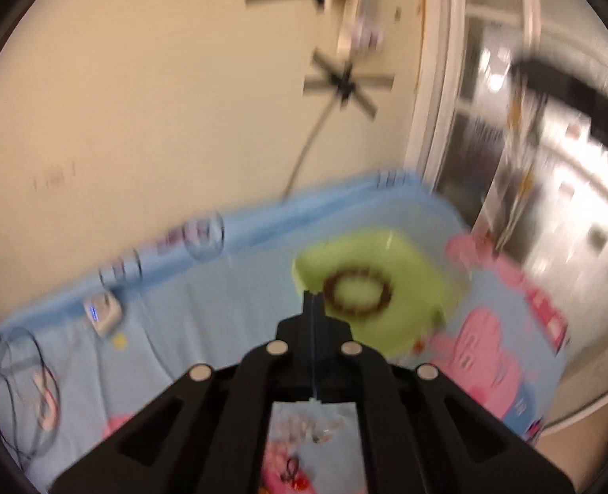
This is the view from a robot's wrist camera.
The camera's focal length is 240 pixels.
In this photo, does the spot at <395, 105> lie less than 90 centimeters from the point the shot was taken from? Yes
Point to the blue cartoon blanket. <212, 334>
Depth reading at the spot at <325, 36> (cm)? 28.3
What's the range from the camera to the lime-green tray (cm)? 32.5
